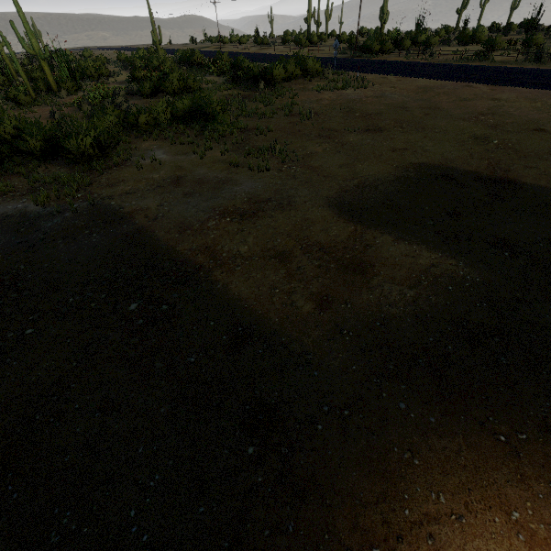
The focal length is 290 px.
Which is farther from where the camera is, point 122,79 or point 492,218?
point 122,79

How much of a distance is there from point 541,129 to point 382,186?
31.4 feet

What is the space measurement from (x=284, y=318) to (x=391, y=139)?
1187cm

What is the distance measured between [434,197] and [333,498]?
8.94 m

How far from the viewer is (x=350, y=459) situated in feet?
12.4

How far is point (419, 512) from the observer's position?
3.32 m

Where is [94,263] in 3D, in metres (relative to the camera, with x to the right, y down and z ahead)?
(-4.74, -0.31, 7.64)

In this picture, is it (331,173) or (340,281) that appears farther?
(331,173)

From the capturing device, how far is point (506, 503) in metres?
3.34

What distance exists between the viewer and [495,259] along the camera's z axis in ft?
22.5

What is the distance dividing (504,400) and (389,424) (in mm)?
1804

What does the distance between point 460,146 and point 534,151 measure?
254cm

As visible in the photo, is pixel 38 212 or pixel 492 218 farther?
pixel 38 212

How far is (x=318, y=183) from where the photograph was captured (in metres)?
10.6

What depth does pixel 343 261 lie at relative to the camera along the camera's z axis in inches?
280

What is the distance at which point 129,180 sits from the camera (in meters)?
12.2

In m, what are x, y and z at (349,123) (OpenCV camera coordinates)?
(4.07, -8.33, 16.36)

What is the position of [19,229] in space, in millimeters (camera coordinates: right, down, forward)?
(-8279, -1478, 9412)

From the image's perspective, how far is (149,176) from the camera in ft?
40.8

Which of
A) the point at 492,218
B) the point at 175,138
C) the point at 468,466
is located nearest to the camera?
the point at 468,466

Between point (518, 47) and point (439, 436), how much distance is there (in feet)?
174

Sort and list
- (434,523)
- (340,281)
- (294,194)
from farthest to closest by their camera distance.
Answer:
(294,194) > (340,281) > (434,523)

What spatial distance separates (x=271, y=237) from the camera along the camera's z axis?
26.6ft
